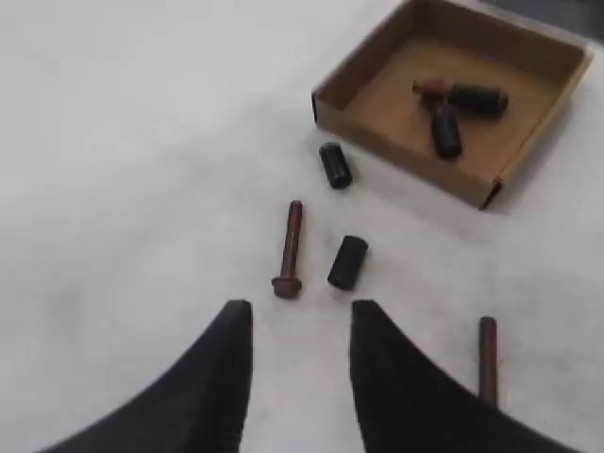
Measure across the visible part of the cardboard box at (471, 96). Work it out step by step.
Physical span ≈ 15.2 cm
Edges: (363, 41), (544, 133)
Apparent span = √((544 - 363)² + (133 - 41)²) = 203 px
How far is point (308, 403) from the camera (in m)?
0.271
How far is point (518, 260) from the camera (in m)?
0.305
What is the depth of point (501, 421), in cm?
6.8
